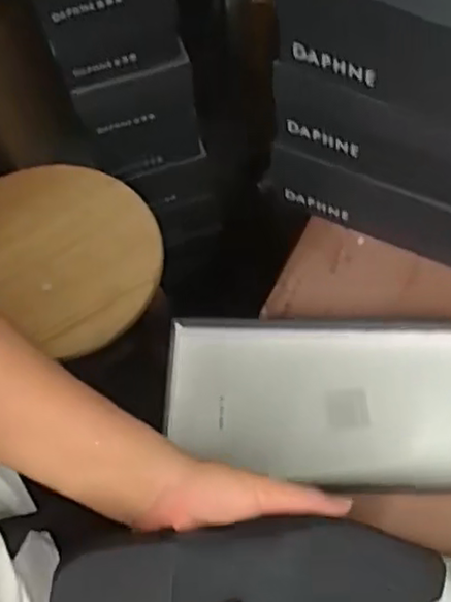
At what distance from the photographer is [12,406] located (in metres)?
0.40

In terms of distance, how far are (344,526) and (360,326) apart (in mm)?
281

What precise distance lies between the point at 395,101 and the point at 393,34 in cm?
7.2

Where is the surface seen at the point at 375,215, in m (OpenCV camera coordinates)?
(0.161, -0.088, 0.720)

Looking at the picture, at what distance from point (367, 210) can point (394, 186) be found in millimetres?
62

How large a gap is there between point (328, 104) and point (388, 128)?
58mm

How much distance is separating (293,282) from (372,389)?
0.14 m

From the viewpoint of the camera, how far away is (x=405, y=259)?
0.73 m

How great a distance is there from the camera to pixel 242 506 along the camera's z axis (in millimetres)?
413

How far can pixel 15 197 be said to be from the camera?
3.073ft

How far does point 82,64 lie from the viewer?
895 mm

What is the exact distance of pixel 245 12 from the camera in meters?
1.82

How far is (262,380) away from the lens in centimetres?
67.4

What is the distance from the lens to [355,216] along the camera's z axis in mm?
738

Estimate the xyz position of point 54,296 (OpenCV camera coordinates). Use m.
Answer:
(-0.196, -0.001, 0.840)

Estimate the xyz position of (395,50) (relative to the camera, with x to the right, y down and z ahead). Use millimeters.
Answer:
(134, -190, 534)

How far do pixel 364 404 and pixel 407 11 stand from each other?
0.34 meters

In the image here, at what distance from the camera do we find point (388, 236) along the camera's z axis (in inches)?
28.95
